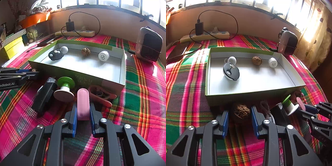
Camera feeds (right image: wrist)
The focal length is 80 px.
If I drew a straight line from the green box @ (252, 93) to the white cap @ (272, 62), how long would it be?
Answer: 0.150 metres
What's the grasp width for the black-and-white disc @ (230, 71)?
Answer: 0.040 metres
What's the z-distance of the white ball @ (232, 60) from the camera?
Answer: 0.177 metres
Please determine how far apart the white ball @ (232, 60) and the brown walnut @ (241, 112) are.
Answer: 0.124 metres
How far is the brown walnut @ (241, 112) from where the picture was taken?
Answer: 0.104 metres
